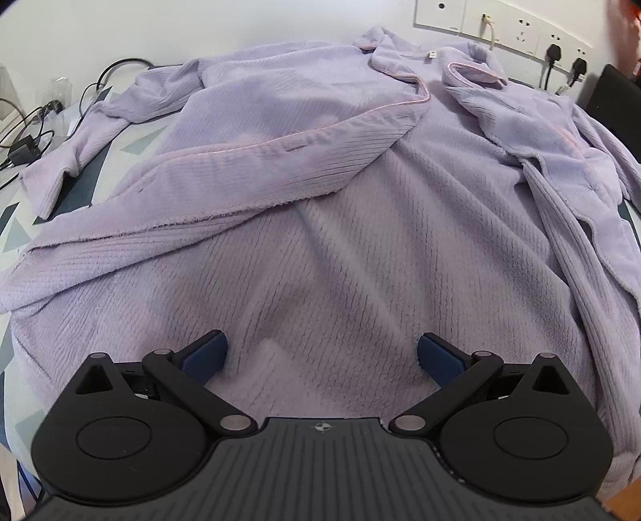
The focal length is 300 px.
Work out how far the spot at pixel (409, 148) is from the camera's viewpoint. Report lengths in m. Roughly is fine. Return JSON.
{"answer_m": 0.23}
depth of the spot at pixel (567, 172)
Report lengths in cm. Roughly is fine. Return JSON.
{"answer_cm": 18}
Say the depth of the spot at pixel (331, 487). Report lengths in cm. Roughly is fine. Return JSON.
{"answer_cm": 4}
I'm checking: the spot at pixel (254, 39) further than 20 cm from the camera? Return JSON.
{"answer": true}
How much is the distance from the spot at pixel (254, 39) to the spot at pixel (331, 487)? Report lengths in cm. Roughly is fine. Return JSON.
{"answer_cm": 55}
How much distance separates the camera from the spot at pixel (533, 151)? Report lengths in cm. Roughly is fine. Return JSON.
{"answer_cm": 20}
